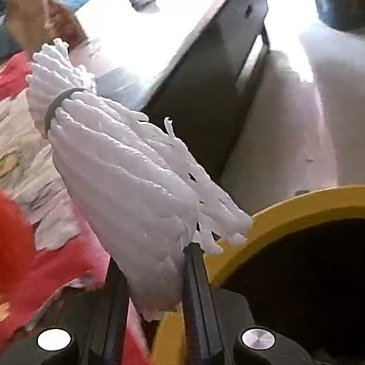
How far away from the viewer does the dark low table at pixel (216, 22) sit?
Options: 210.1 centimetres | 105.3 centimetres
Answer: 105.3 centimetres
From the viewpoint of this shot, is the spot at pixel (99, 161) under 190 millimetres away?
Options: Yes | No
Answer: Yes
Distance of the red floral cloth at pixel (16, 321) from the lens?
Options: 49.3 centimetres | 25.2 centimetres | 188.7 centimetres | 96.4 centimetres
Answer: 25.2 centimetres
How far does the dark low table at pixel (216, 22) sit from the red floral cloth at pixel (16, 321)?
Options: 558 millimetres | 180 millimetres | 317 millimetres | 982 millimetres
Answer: 982 millimetres
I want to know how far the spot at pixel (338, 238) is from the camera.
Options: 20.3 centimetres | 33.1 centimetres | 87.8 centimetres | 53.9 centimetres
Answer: 33.1 centimetres
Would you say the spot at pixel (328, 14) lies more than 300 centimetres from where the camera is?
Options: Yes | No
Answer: No
